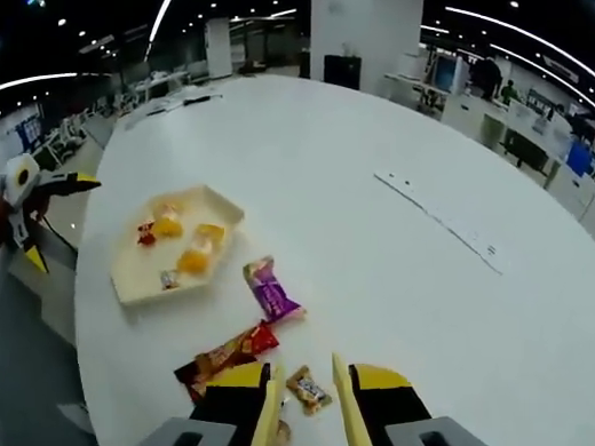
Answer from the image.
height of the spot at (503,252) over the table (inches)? approximately 0.0 inches
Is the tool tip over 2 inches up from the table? yes
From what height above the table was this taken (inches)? approximately 9.2 inches
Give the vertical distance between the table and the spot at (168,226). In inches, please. approximately 0.9 inches
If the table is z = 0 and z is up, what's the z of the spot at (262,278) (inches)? approximately 0.7 inches
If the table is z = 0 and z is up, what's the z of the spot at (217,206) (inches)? approximately 0.7 inches
